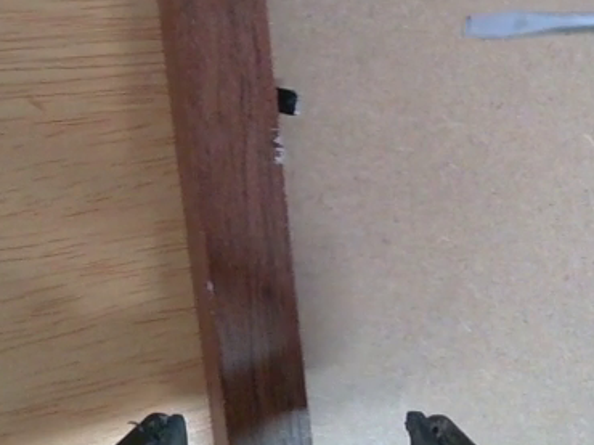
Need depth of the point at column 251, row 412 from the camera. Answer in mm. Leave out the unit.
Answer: 108
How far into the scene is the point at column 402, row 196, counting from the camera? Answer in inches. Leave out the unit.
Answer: 4.9
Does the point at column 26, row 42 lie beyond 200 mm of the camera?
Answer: nope
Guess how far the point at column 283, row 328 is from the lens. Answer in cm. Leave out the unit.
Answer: 10.9
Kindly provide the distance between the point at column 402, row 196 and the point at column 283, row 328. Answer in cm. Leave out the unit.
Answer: 3.6
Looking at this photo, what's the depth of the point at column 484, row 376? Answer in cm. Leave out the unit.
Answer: 13.4
